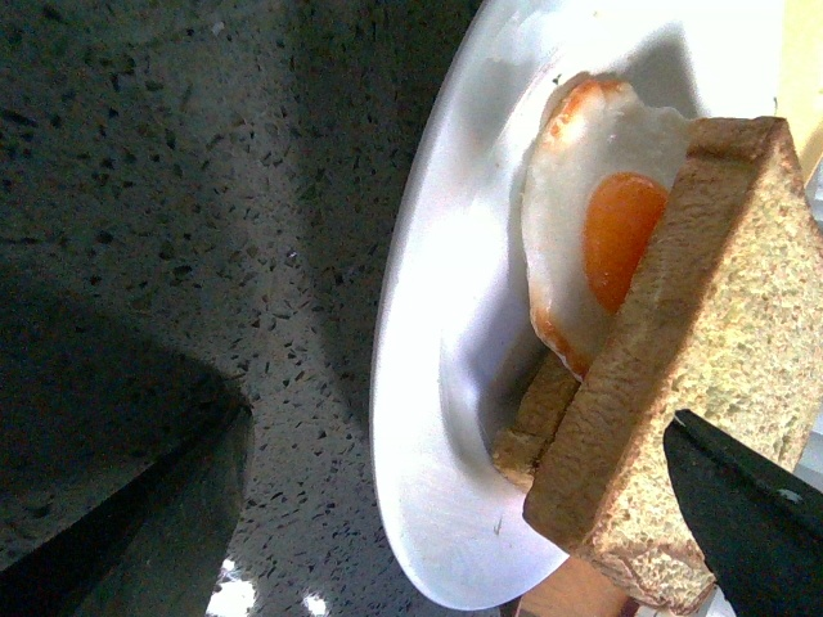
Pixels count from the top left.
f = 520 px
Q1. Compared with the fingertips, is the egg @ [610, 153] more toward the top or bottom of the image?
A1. The egg @ [610, 153] is closer to the top edge than the fingertips.

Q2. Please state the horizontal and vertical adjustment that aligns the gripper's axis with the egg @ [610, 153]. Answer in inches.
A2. The gripper should go 1.9 in to the right and 1.5 in up.

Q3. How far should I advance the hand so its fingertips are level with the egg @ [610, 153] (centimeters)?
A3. Roughly 6.9 cm ahead of the tips.

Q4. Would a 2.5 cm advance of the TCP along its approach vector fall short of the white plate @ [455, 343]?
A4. yep

